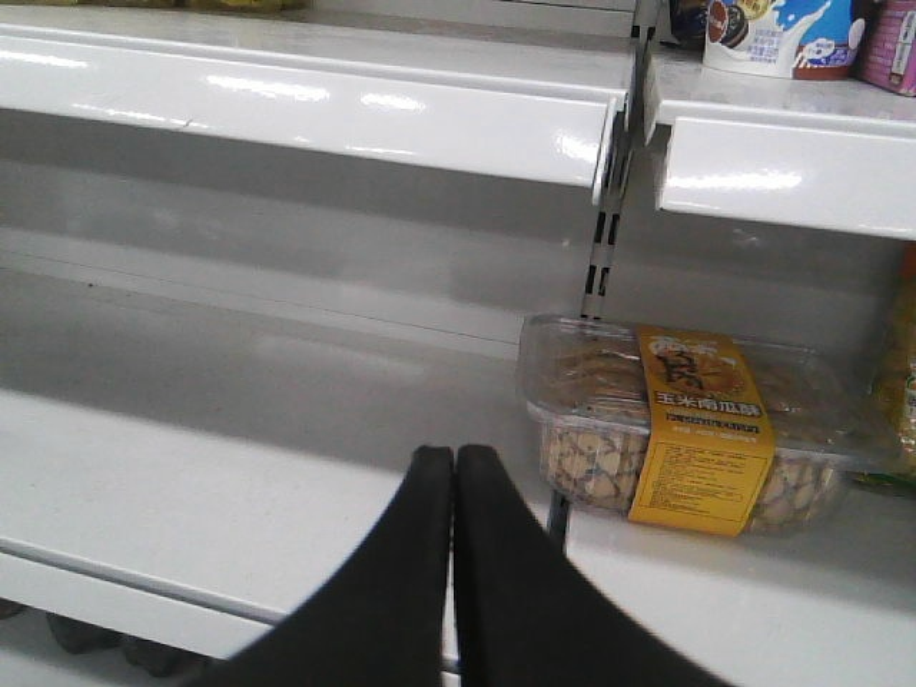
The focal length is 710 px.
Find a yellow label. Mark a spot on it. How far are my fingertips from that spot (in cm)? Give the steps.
Where the fingertips would meet: pixel (457, 500), depth ~ 12.0 cm
Yellow label: pixel (710, 442), depth ~ 43.5 cm
Forward = object depth - fingertip depth = 43.5 - 12.0 = 31.5 cm
Right of the fingertips ~ 15.5 cm
Down from the fingertips ~ 4.3 cm
Distance = sqrt(forward**2 + right**2 + down**2) = sqrt(31.5**2 + 15.5**2 + 4.3**2) = 35.4 cm
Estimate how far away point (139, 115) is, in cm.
28.1
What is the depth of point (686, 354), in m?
0.52
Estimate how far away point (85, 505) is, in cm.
47.6
